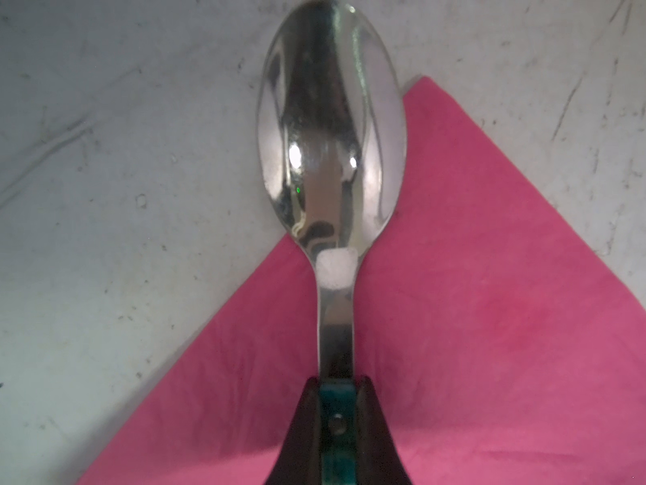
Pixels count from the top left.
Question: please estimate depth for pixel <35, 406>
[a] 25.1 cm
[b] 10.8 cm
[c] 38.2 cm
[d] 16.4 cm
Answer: b

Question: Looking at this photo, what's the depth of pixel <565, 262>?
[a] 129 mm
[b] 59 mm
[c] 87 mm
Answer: c

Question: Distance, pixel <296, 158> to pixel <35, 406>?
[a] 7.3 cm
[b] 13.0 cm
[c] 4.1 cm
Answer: b

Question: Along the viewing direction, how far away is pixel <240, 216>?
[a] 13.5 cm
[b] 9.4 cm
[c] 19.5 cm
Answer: b

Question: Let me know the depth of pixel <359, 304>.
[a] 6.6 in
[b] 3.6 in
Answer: b

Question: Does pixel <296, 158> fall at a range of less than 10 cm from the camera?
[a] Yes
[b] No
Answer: a

